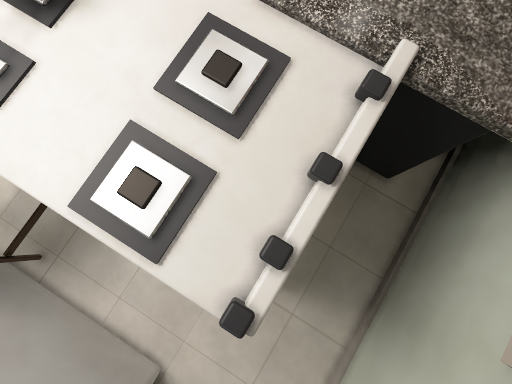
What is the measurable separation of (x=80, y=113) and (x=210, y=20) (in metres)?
0.420

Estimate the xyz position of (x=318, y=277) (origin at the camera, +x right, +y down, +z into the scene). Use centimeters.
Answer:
(32.7, 44.7, 153.0)

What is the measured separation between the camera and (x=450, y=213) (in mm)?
1332

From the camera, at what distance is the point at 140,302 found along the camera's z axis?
1509mm

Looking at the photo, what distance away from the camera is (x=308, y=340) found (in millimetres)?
1479

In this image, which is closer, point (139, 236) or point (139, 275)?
point (139, 236)

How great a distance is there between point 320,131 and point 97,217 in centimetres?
58.5

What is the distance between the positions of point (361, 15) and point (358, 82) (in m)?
0.179

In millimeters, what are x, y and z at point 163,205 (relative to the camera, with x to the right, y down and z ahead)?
(-218, 32, 689)

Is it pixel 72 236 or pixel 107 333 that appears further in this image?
pixel 72 236

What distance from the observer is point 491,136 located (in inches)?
54.17

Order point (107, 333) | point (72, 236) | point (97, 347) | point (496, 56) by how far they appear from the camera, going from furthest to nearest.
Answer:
1. point (72, 236)
2. point (107, 333)
3. point (97, 347)
4. point (496, 56)

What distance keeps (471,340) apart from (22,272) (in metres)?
1.954

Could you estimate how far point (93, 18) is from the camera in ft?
2.615

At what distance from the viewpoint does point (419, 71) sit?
744 millimetres

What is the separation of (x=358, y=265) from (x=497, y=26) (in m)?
1.132

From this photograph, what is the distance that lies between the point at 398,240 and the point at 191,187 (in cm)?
128.1

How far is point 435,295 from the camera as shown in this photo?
1115 mm

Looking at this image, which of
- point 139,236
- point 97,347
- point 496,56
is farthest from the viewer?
point 97,347

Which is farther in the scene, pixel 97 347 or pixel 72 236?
pixel 72 236

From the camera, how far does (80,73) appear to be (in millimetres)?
770

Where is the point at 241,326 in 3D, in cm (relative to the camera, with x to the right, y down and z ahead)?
(-3.0, 27.4, 59.5)

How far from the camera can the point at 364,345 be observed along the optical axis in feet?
4.525
